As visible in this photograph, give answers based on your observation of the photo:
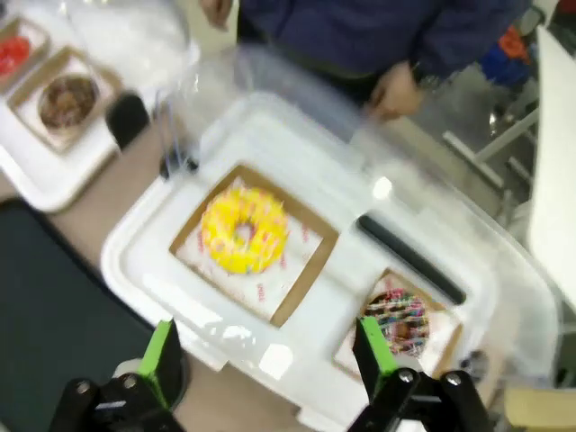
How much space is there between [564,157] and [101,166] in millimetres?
941

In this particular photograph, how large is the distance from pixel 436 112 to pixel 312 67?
147.6 cm

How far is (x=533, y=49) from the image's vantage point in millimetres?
1411

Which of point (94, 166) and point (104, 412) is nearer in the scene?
point (104, 412)

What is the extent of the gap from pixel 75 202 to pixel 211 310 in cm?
21.5

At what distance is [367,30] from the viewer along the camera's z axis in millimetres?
400

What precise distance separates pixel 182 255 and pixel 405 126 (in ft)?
5.078

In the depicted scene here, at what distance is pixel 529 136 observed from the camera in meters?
1.810

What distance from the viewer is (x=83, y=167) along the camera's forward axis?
0.330 metres

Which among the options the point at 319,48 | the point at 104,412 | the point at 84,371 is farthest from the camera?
the point at 319,48

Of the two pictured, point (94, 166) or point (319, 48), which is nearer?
point (94, 166)

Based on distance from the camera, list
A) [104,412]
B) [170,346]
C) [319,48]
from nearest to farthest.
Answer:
[104,412], [170,346], [319,48]

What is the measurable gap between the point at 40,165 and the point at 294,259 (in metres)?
0.354

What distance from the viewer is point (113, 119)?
31.4 centimetres

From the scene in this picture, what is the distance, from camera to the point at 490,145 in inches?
58.31

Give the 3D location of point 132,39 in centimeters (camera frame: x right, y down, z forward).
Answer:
(-14.5, -17.0, 24.5)

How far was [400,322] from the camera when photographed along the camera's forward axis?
34.6 cm

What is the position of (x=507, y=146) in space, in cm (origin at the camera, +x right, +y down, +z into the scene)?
(141.5, -49.4, 173.7)

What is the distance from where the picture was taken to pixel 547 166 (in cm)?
54.4

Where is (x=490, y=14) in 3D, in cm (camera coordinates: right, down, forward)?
(27.9, -28.8, 32.2)

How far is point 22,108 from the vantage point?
341 millimetres

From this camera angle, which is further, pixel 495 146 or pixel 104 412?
pixel 495 146

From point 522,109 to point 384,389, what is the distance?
94.16 inches
